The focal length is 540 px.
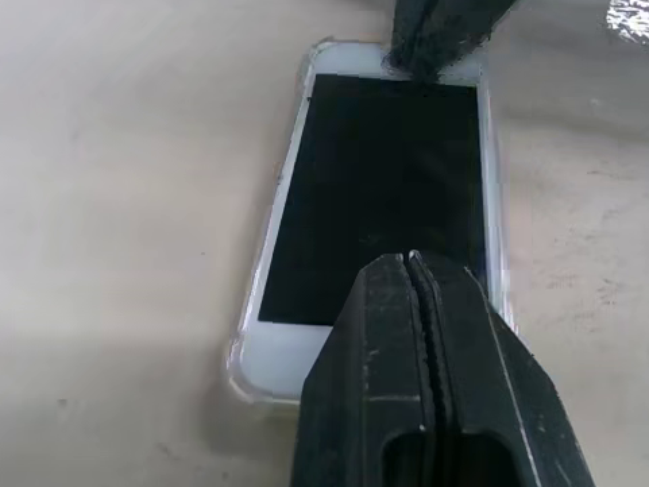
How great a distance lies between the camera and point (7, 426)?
0.372 ft

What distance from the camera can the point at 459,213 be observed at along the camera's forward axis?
13.6 cm

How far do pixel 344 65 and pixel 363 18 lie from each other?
0.109 feet

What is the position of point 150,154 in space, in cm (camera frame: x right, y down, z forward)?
(-5.0, -2.6, 15.8)

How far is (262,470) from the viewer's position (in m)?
0.105

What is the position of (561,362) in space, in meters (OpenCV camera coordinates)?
(0.053, 0.027, 0.114)

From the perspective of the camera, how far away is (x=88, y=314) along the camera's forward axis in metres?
0.128

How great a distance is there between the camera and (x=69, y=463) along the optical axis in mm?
108

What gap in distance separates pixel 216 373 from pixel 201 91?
97 mm

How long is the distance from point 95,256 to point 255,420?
6.2cm

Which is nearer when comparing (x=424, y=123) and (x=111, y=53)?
(x=424, y=123)

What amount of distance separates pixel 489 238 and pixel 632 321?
0.039 meters

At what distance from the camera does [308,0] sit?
0.202m

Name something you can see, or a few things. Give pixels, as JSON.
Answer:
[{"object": "clear plastic phone case", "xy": [235, 364]}]

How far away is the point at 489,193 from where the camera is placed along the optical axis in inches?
5.51

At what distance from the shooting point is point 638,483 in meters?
0.099

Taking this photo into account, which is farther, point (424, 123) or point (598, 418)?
point (424, 123)

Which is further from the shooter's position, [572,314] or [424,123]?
[424,123]
